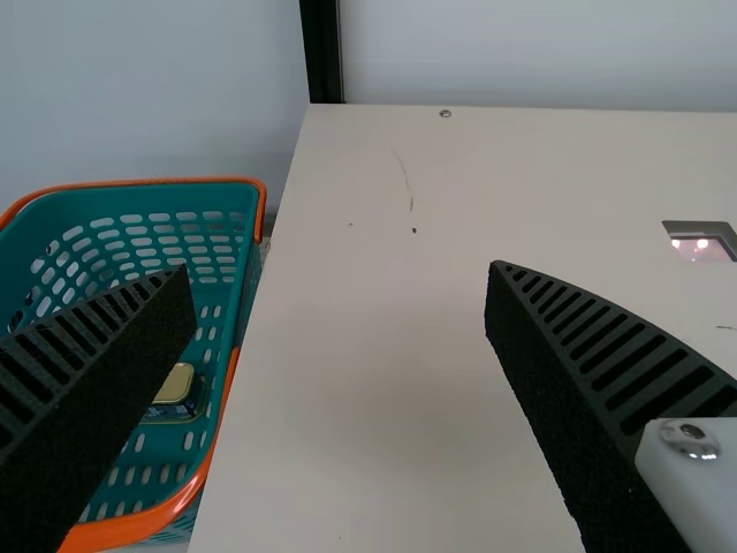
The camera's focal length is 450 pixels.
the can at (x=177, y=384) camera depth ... 497 mm
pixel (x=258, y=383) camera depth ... 317 mm
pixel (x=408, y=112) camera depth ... 552 mm
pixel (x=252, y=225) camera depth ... 462 mm
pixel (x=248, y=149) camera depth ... 660 mm
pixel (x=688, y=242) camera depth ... 400 mm
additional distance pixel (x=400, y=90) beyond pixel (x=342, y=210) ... 158 mm
